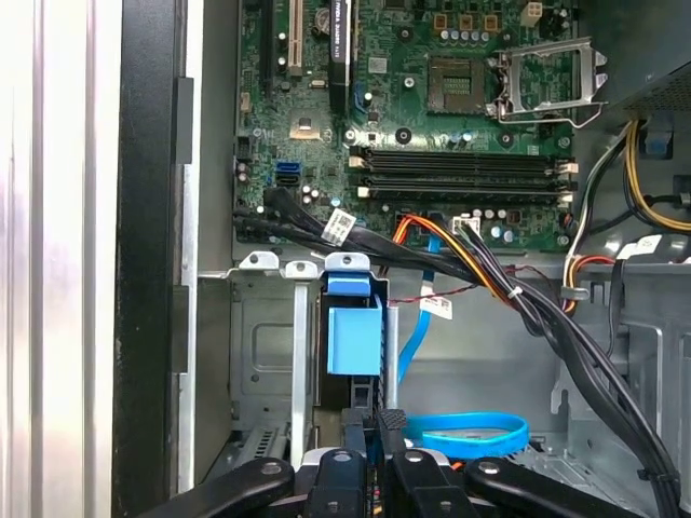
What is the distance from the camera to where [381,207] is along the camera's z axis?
12.02 inches

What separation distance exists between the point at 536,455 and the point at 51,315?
371mm

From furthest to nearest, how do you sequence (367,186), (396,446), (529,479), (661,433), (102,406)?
(102,406)
(367,186)
(661,433)
(396,446)
(529,479)

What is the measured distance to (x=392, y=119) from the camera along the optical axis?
1.016 feet

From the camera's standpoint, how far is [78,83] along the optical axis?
0.325m

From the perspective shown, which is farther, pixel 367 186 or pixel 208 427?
pixel 367 186

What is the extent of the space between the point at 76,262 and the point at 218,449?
0.180 meters

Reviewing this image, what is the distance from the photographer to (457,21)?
0.310 m

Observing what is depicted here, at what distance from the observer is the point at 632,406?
209 mm

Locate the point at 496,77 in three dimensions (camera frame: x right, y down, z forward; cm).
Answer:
(11.2, -13.6, 31.0)

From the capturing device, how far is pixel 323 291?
6.71 inches

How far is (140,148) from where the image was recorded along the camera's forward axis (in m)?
0.149

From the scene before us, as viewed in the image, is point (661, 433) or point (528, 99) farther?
point (528, 99)

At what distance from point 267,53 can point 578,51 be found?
218mm

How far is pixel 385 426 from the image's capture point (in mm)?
143

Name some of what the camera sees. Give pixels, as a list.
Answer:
- blue cable (475, 432)

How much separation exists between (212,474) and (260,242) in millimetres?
151

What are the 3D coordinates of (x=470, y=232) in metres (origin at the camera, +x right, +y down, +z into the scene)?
(0.082, -0.020, 0.275)
